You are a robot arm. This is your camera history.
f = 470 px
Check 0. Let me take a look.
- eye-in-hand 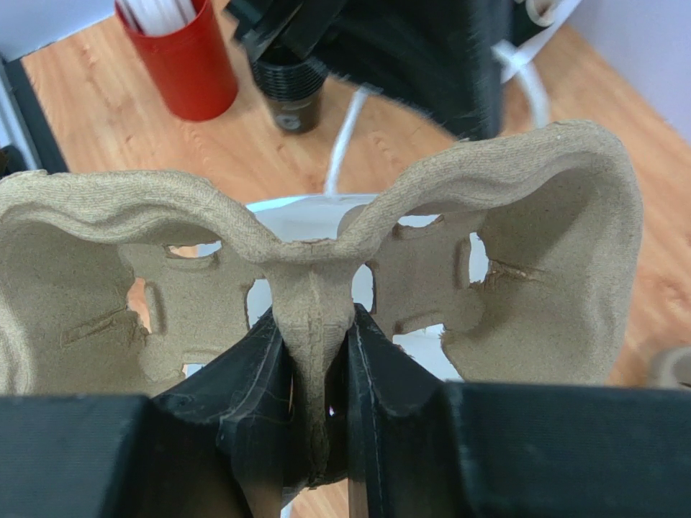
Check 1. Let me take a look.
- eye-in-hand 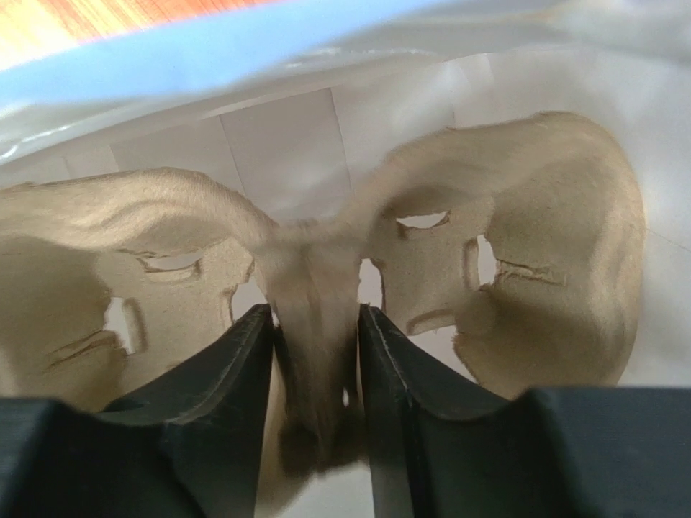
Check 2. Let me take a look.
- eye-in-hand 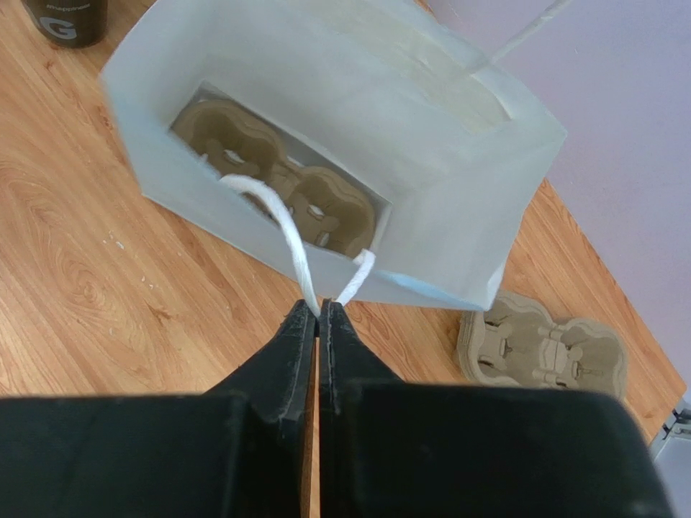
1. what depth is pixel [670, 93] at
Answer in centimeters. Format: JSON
{"estimate_cm": 48.0}
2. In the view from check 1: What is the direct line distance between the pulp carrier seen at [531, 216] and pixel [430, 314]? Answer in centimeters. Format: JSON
{"estimate_cm": 4.8}
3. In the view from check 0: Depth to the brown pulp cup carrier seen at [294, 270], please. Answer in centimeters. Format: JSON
{"estimate_cm": 10.8}
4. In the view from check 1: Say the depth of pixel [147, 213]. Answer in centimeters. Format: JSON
{"estimate_cm": 13.1}
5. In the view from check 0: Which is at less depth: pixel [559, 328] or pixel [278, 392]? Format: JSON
{"estimate": "pixel [278, 392]"}
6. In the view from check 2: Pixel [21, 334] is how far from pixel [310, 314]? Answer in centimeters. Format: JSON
{"estimate_cm": 36.8}
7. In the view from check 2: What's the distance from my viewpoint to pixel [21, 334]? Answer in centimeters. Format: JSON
{"estimate_cm": 37.6}
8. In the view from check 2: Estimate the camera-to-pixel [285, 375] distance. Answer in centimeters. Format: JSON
{"estimate_cm": 8.5}
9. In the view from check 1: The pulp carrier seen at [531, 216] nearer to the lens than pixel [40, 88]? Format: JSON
{"estimate": true}
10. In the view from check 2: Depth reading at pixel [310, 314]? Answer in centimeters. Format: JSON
{"estimate_cm": 12.6}
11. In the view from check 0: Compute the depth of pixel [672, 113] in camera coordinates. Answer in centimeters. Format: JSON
{"estimate_cm": 60.8}
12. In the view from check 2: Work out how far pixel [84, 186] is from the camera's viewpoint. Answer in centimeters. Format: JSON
{"estimate_cm": 41.5}
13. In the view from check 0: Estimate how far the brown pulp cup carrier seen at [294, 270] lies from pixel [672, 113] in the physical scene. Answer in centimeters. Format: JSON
{"estimate_cm": 68.2}
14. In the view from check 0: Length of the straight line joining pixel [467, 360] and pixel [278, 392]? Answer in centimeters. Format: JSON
{"estimate_cm": 9.7}
